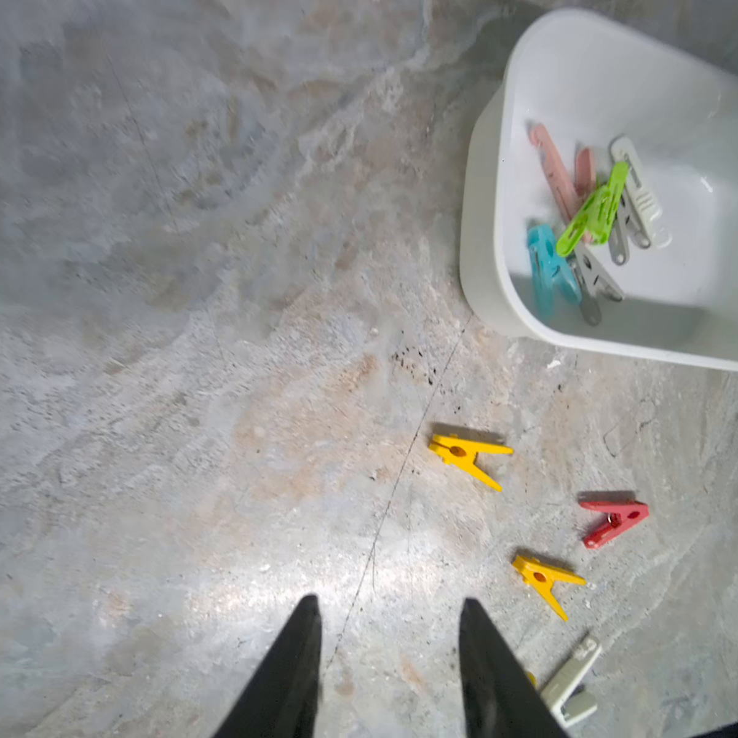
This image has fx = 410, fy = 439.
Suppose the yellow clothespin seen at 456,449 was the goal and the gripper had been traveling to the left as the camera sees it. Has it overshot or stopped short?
Overshot.
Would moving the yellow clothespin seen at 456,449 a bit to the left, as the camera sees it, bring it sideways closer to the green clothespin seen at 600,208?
No.
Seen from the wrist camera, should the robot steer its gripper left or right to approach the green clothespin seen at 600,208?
Right.
